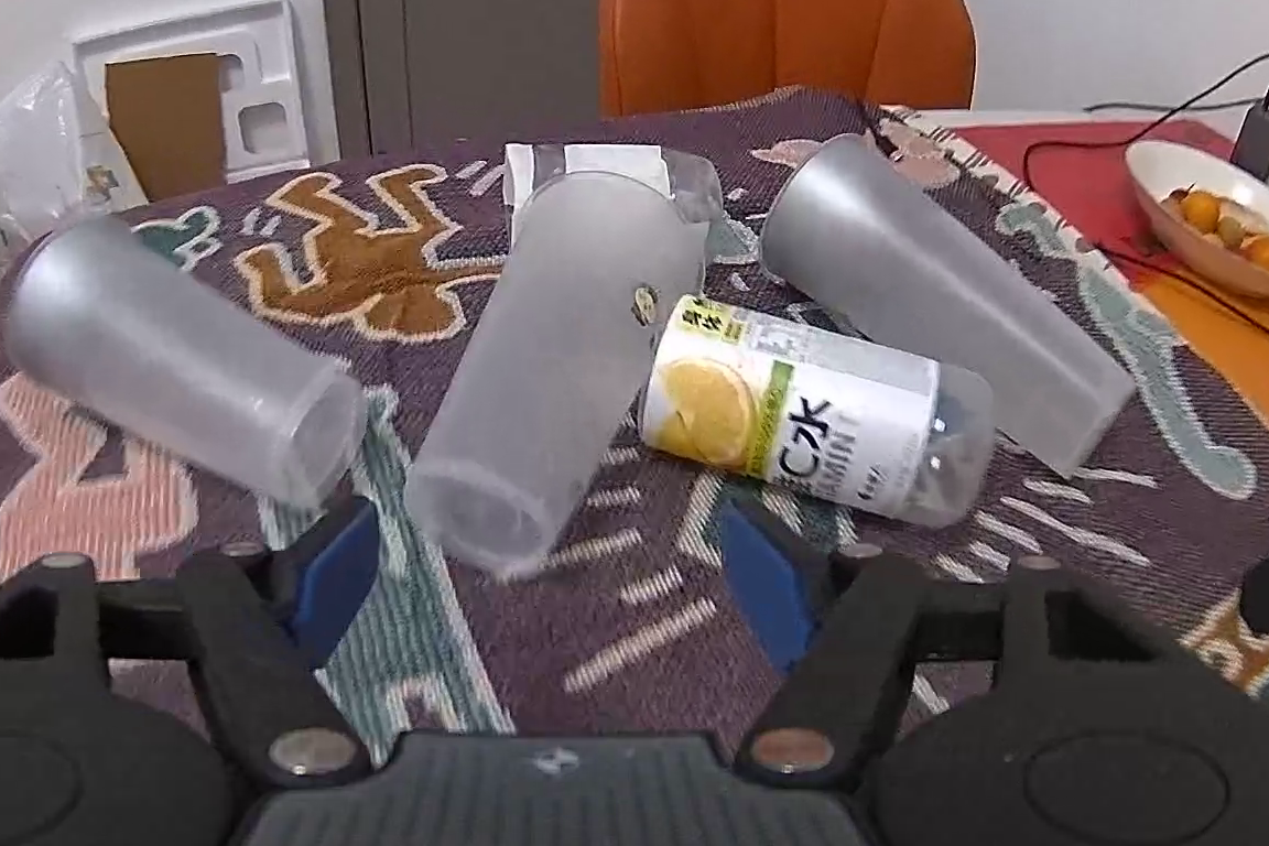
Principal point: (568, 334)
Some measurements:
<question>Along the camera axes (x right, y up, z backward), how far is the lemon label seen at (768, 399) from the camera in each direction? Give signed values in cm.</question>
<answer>(7.5, -2.9, -28.1)</answer>
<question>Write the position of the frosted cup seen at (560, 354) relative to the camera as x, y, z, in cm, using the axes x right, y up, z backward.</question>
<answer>(0.2, -1.3, -29.6)</answer>
